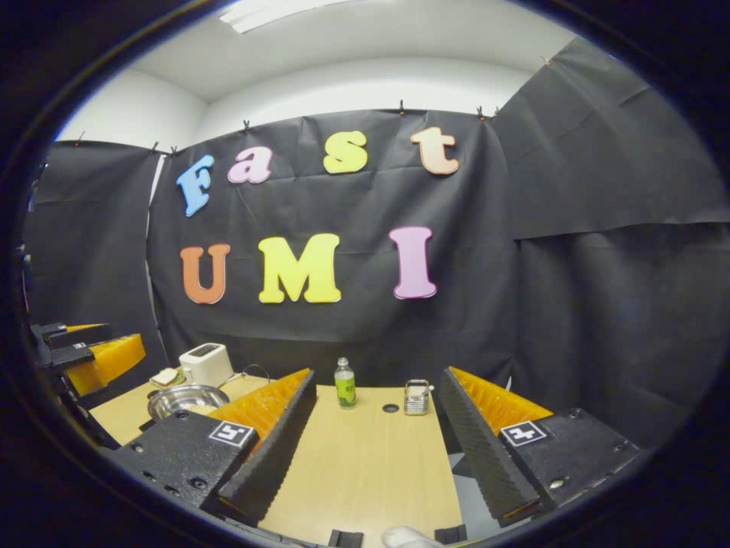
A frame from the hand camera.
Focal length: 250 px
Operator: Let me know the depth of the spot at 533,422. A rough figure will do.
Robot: 0.06 m
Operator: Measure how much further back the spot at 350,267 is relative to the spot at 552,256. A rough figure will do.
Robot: 0.31 m
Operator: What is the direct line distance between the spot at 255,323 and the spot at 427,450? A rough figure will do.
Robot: 0.86 m
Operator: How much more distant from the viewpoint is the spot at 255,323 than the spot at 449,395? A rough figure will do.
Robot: 0.85 m
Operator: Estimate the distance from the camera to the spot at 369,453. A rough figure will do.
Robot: 0.47 m
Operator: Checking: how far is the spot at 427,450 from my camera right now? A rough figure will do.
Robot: 0.45 m
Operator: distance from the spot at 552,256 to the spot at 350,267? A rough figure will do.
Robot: 0.76 m
